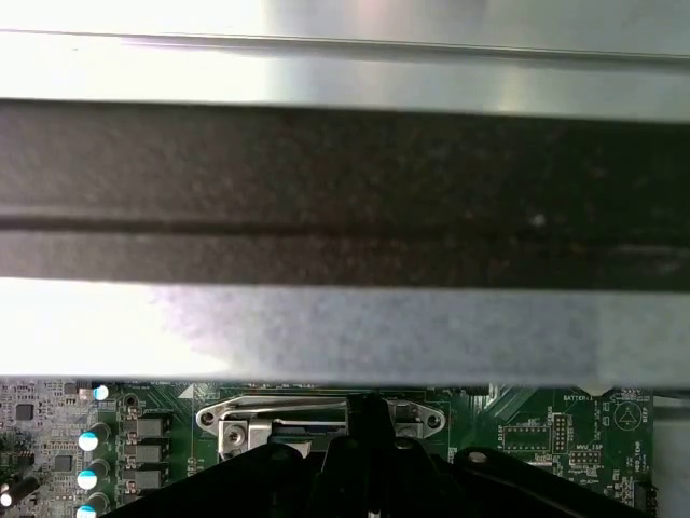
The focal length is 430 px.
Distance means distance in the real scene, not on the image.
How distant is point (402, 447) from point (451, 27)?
7.32 inches

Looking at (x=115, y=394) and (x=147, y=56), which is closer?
(x=115, y=394)

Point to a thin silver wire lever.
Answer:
(323, 407)

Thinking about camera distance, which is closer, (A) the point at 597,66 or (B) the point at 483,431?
(B) the point at 483,431

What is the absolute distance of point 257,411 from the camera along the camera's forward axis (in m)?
0.17

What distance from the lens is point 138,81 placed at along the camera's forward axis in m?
0.20

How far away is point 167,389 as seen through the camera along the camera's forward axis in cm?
17.5

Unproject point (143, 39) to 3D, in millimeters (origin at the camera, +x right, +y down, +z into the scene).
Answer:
(-92, -105, 195)

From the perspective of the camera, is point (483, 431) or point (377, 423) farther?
point (483, 431)

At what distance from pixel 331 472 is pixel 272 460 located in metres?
0.02

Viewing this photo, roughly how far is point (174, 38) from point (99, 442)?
0.18 metres

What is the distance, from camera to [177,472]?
0.17m

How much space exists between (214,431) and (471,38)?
21.0 cm

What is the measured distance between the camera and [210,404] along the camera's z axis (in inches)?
6.91

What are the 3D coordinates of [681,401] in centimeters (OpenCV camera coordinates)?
(15.9, 6.3, 19.8)

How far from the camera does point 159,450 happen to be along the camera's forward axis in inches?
6.63

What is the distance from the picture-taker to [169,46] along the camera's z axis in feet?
0.64

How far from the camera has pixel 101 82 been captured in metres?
0.19
